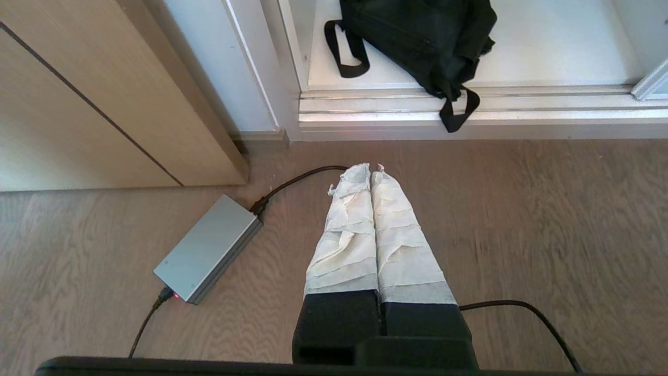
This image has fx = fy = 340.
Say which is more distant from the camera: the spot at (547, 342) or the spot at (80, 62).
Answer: spot at (547, 342)
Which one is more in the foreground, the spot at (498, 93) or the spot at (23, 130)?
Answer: spot at (23, 130)
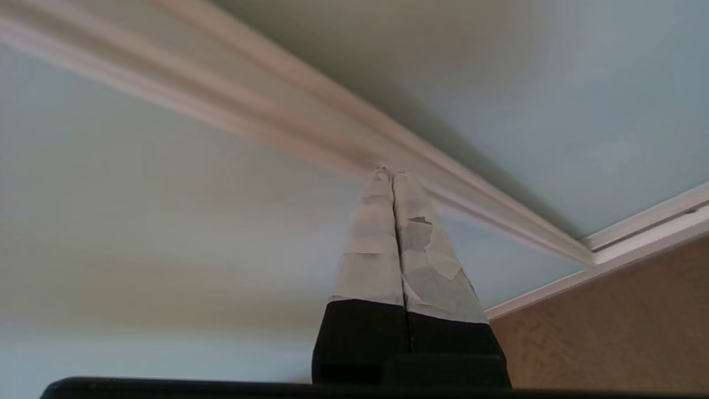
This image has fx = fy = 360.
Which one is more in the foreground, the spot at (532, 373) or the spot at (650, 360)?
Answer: spot at (650, 360)
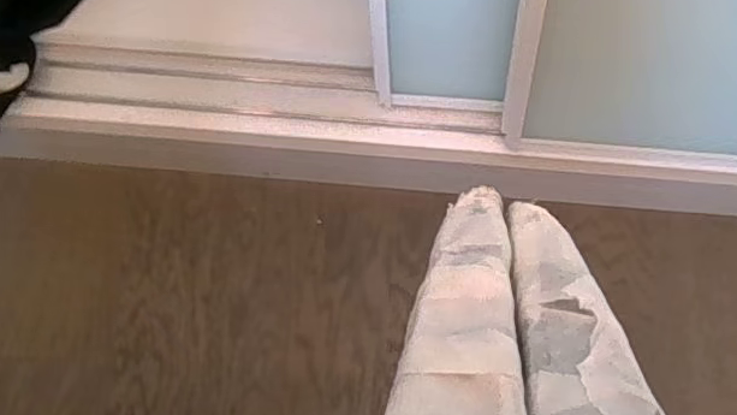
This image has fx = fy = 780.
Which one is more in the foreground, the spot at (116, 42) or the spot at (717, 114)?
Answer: spot at (717, 114)
